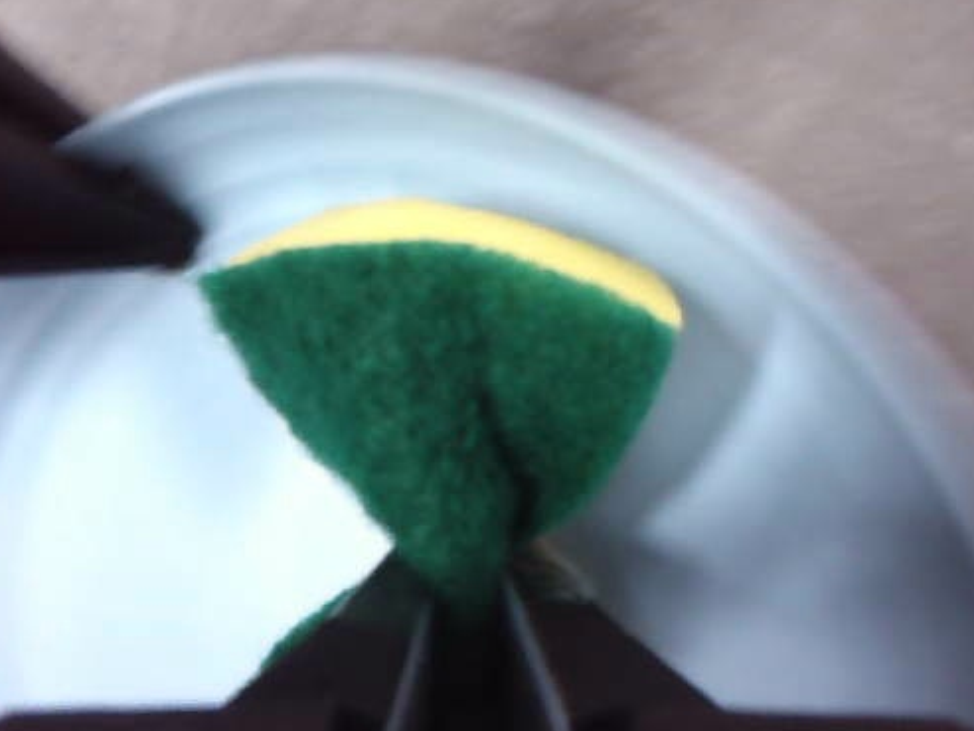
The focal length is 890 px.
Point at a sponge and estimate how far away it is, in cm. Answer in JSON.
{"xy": [465, 358], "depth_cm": 10.6}
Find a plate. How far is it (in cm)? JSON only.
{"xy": [80, 520], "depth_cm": 19.0}
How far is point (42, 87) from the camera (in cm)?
15.4
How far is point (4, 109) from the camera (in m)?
0.148
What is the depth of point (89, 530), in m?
0.190
